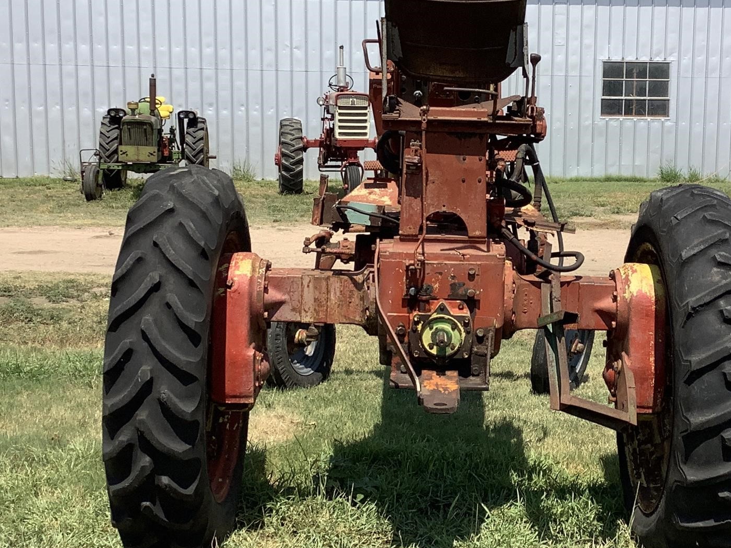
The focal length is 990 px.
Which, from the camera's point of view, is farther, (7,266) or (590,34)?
(590,34)

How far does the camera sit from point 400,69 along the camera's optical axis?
425cm

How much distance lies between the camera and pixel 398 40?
411 centimetres

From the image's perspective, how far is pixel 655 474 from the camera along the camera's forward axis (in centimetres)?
387

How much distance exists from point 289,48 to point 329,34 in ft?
2.99

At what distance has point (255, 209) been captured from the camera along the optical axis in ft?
54.9

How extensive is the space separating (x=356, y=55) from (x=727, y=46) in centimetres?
842

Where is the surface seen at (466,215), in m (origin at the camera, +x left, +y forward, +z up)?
(-0.41, 3.95, 0.24)

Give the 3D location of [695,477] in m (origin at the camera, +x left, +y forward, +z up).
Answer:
(-1.10, 3.24, -0.68)

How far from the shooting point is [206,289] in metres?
3.49

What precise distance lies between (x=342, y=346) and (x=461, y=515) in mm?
3562

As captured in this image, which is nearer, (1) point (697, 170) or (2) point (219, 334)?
(2) point (219, 334)

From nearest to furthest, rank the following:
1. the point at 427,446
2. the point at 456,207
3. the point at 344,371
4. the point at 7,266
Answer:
the point at 456,207 → the point at 427,446 → the point at 344,371 → the point at 7,266

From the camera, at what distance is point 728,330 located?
10.7ft

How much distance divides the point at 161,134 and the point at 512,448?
14398mm

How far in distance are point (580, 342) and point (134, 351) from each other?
2.87 metres

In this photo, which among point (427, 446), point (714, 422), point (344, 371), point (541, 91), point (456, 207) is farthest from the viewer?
point (541, 91)

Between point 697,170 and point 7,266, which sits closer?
point 7,266

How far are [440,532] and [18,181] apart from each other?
18783 mm

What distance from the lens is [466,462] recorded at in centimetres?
464

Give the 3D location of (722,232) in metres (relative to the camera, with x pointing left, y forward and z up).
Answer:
(-1.28, 3.46, 0.15)

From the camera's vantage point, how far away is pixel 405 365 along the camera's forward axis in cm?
359

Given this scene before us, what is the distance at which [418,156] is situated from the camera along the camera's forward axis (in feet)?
13.5
